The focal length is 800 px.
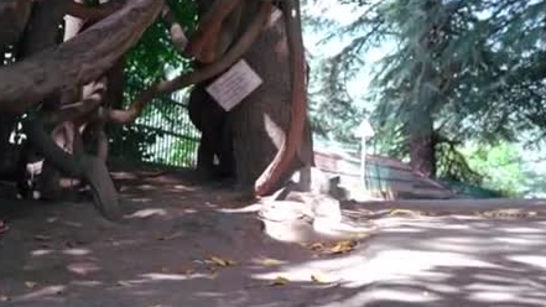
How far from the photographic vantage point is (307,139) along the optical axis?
8079 millimetres

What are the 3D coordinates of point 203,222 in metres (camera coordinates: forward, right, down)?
(6.06, -0.52, 0.52)

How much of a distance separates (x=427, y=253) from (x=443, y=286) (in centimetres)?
95

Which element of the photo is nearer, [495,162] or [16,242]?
[16,242]

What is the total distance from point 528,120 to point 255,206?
58.0ft

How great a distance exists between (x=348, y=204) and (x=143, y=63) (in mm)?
4394

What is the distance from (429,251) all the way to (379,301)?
1.39 meters

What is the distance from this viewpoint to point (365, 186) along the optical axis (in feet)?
72.8

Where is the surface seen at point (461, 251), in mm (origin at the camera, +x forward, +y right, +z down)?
(5077, 1200, 628)

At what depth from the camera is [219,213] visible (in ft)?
20.6

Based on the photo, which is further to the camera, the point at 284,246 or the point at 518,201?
the point at 518,201

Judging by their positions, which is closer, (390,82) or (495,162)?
(390,82)

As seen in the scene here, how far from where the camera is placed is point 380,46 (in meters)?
24.3

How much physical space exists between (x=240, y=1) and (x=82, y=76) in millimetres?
2045

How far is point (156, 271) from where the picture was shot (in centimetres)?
505

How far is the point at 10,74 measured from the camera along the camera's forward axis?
16.4 ft

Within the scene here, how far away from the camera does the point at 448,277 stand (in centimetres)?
426

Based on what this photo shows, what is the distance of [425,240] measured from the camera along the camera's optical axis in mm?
5487

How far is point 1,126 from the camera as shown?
22.5 ft

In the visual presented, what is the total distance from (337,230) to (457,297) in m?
2.65

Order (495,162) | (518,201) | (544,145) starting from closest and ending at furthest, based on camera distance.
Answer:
1. (518,201)
2. (544,145)
3. (495,162)

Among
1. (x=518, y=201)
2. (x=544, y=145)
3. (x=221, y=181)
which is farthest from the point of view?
(x=544, y=145)

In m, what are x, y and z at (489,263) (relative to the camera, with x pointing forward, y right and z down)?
(4.69, 1.28, 0.65)
